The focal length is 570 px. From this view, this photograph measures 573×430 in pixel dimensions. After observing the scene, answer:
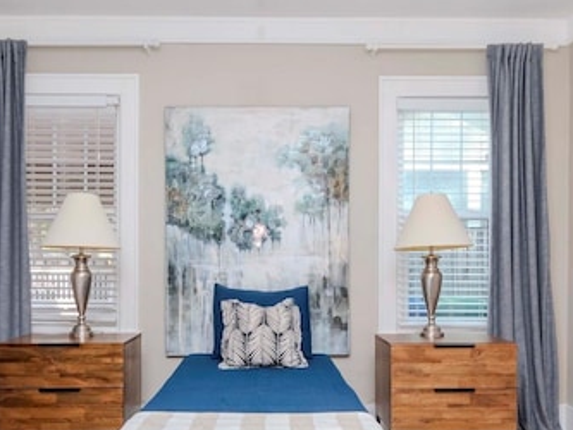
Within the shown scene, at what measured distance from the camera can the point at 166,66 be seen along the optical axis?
383 cm

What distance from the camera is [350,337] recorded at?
374 centimetres

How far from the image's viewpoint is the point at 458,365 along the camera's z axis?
3.14 m

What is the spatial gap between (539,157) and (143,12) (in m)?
2.69

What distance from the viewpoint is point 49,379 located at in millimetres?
2941

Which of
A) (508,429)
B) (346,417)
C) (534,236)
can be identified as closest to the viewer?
(346,417)

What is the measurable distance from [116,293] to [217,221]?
83 cm

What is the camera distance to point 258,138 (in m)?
3.81

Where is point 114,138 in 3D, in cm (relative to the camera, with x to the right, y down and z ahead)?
(-115, -50, 377)

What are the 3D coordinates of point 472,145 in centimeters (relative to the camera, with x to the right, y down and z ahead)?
(123, -45, 397)

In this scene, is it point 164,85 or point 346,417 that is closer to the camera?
point 346,417

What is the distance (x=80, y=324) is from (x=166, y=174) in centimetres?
113

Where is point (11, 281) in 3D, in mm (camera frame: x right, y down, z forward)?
(-1717, 412, 3409)

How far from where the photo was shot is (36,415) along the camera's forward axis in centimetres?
291

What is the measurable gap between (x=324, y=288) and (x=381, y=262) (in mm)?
417

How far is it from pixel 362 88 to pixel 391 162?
1.73ft

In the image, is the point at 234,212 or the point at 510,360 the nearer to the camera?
the point at 510,360

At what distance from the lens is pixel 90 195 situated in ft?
10.7

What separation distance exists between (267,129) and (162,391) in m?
1.94

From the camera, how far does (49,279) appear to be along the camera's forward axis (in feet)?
11.9

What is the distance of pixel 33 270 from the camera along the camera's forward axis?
3621mm

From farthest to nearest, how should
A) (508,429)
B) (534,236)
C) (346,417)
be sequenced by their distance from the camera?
(534,236) → (508,429) → (346,417)

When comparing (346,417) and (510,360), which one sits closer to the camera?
(346,417)
